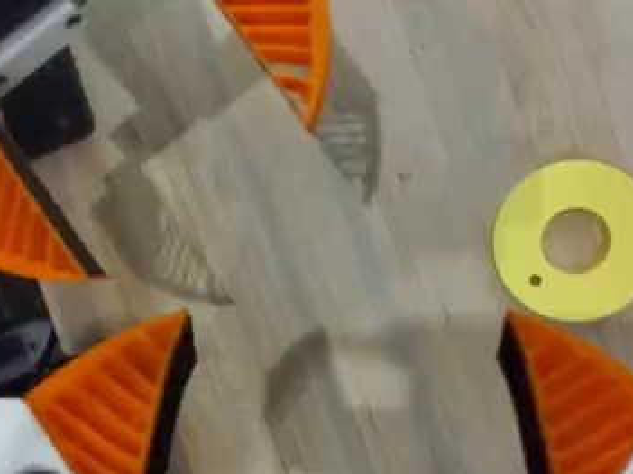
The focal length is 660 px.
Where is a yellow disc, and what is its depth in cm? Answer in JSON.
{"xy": [588, 186], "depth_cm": 36.0}
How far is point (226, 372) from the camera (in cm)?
40.9
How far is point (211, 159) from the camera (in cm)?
40.5
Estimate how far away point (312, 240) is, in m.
0.398
